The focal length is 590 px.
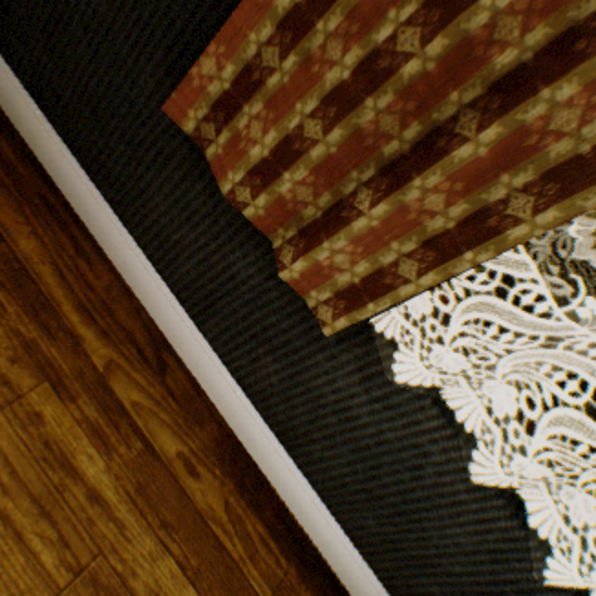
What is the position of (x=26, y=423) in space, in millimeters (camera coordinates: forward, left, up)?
(1620, 778, -354)

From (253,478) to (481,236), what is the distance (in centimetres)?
126

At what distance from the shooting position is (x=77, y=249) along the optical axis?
1.93 m

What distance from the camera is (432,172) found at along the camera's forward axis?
113 cm

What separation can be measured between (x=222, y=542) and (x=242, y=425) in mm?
365

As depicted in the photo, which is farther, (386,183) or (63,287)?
(63,287)

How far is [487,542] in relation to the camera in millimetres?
1673

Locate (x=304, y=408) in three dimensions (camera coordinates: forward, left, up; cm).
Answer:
(182, -1, -33)

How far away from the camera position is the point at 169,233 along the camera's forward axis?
1785 mm

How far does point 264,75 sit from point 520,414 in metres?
1.18

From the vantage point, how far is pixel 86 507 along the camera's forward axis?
1647 mm

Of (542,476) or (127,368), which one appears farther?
(127,368)

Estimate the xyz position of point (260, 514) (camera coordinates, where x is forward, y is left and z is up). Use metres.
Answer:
(2.01, 0.14, -0.72)

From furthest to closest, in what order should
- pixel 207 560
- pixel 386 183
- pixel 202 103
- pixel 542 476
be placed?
pixel 207 560 → pixel 542 476 → pixel 202 103 → pixel 386 183

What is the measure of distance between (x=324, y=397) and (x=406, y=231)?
69 cm

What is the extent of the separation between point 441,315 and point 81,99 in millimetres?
1242

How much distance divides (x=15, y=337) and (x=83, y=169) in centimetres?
59

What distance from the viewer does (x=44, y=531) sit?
1.55 m

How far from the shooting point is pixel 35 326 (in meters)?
1.74

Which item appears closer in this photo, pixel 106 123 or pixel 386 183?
pixel 386 183

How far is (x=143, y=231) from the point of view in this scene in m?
1.85

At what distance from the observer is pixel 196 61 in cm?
143

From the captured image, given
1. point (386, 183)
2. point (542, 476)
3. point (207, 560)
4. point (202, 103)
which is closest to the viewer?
point (386, 183)
